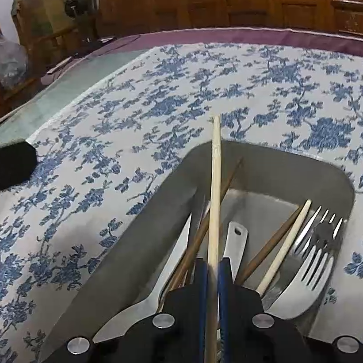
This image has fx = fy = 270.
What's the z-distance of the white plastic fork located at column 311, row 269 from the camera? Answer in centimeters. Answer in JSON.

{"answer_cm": 13.9}

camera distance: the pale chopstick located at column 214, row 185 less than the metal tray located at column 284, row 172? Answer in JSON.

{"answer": true}

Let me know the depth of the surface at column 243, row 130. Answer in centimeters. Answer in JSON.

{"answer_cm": 29.9}

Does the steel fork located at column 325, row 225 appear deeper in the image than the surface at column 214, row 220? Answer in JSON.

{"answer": true}

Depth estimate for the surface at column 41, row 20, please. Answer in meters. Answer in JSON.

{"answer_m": 1.382}

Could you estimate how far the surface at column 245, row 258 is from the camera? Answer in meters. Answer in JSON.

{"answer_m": 0.186}

